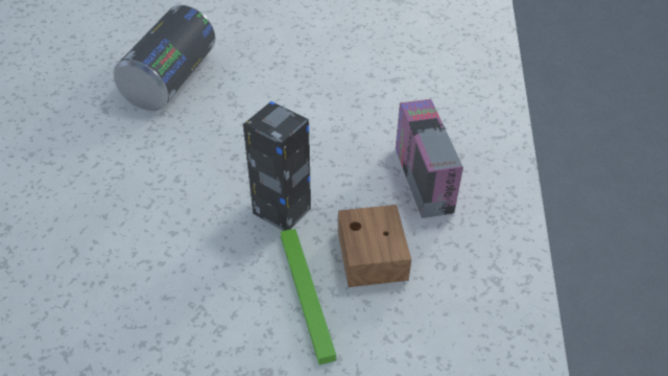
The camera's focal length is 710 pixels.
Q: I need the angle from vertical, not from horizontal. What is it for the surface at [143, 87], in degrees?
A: 0
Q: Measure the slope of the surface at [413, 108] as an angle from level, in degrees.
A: 0
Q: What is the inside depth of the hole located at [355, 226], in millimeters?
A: 11
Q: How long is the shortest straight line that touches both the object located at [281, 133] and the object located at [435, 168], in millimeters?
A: 102
